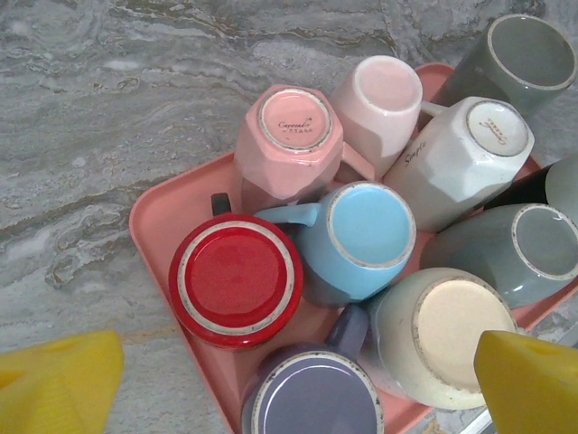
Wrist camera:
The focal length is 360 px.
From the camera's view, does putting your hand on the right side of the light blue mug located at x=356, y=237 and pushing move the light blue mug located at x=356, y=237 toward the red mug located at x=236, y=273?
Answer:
Yes.
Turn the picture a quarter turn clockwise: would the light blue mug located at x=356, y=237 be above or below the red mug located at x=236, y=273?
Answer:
Below.
